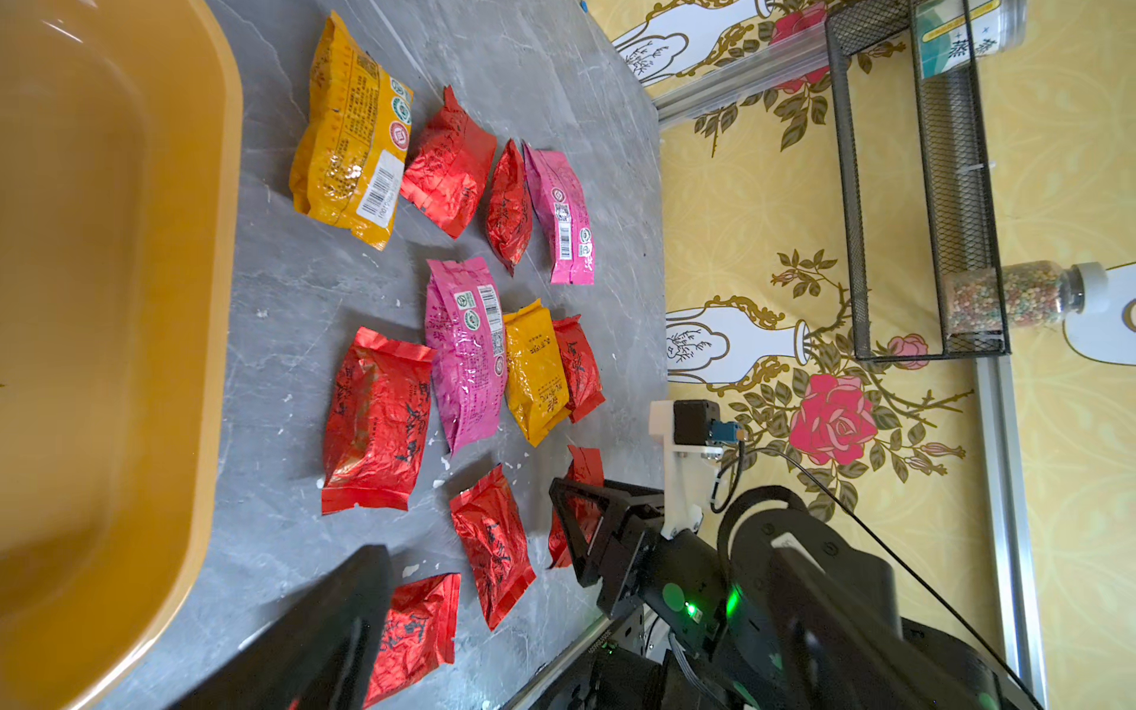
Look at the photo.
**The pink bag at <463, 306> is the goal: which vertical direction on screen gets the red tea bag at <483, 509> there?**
Up

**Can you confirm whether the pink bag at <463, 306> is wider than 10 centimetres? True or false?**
False

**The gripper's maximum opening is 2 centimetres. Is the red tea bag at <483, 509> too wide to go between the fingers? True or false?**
True

